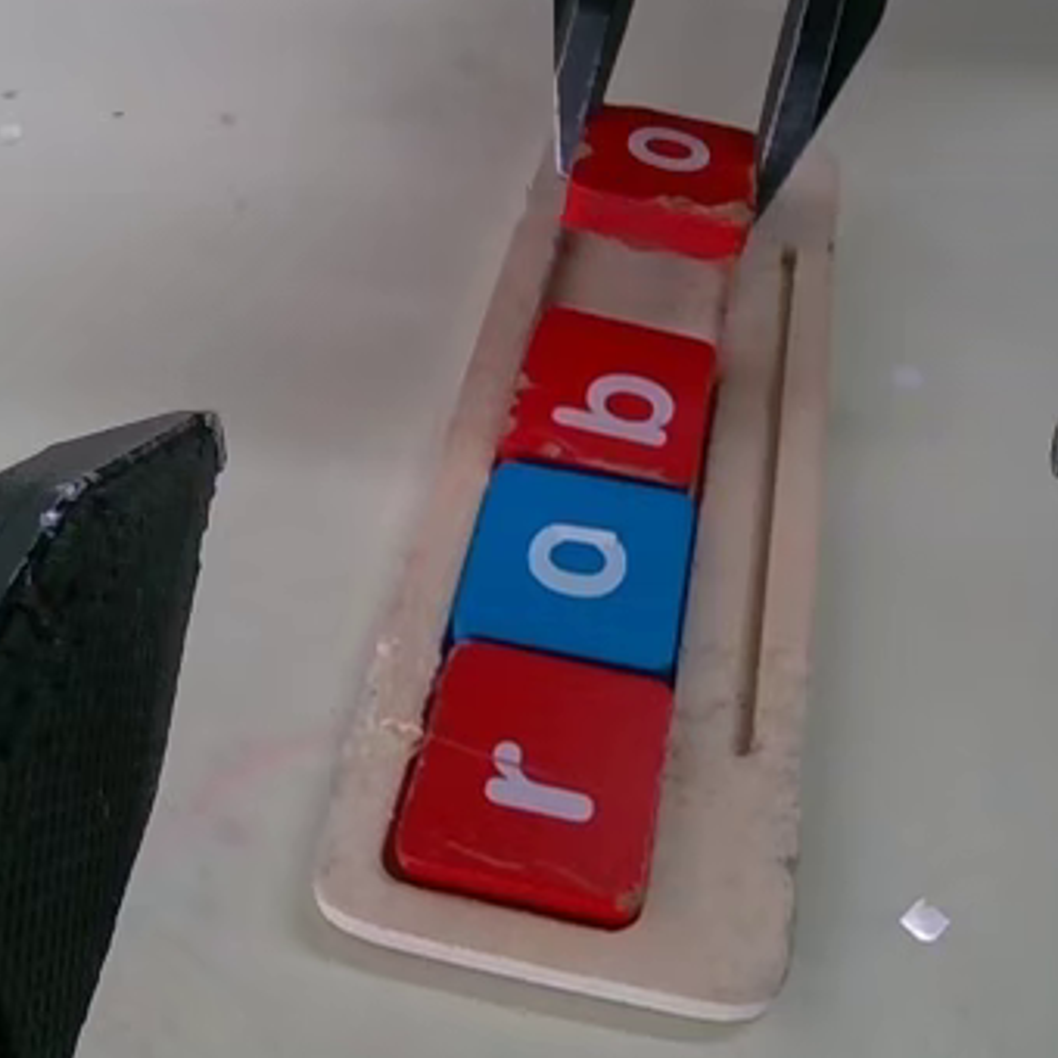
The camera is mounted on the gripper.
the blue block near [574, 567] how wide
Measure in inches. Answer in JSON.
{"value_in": 1.2}
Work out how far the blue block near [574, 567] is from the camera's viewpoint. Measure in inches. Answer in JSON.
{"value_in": 7.0}
